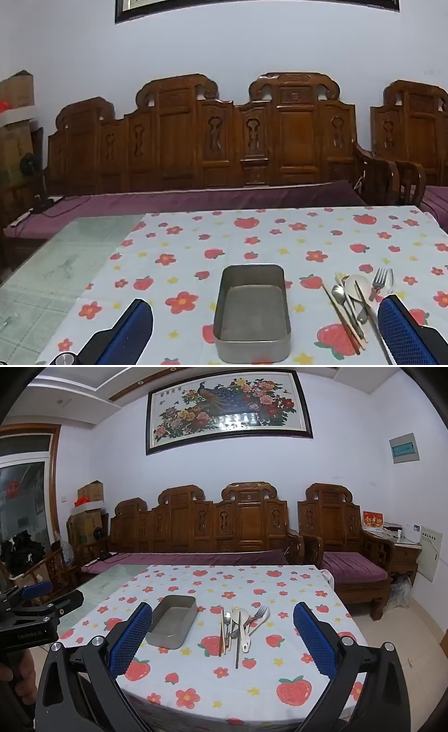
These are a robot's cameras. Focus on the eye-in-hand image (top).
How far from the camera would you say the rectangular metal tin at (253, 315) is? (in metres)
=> approximately 0.480 m
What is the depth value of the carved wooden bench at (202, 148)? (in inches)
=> approximately 64.9 in
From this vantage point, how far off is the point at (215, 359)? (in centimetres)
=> approximately 39.1 cm
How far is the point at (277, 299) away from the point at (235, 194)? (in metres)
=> approximately 0.986 m
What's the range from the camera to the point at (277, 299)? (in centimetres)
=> approximately 51.7 cm
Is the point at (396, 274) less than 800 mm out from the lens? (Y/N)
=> Y
